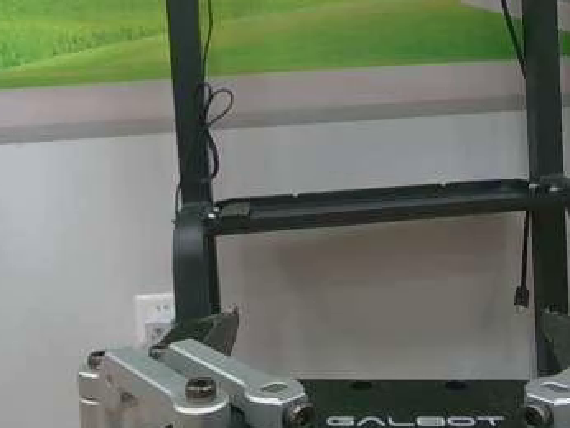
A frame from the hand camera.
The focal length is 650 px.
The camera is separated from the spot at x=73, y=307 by 42.3 inches.
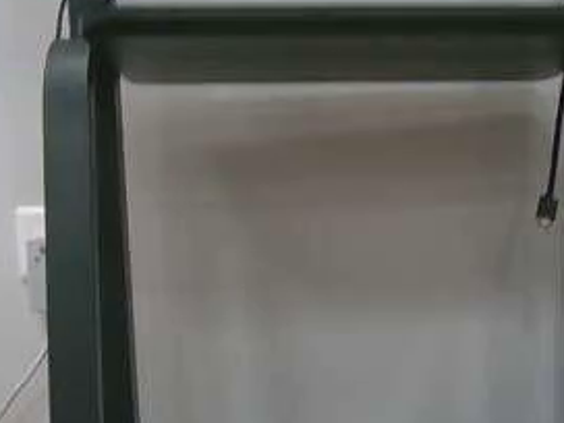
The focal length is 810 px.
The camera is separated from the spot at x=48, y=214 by 27.5 inches.
